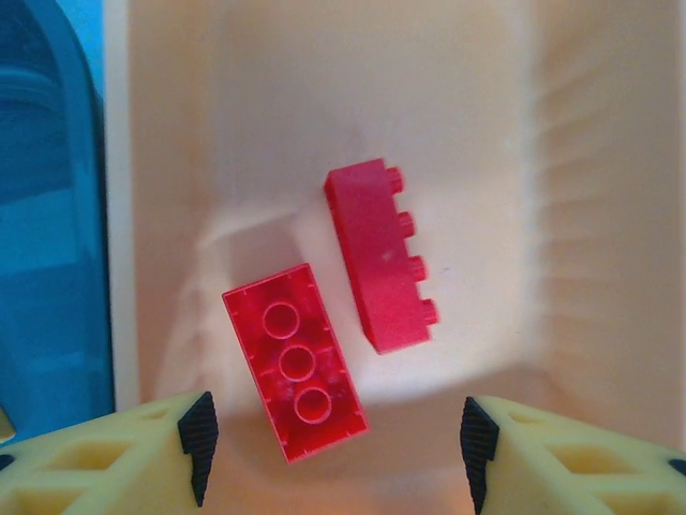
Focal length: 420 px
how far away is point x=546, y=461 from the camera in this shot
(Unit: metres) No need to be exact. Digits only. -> 0.06
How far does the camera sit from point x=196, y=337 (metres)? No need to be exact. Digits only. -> 0.14
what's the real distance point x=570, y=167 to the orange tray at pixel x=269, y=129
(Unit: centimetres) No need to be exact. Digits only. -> 12
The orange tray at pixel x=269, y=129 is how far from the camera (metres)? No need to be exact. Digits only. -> 0.16
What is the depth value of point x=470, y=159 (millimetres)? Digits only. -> 177
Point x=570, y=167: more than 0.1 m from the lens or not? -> Yes
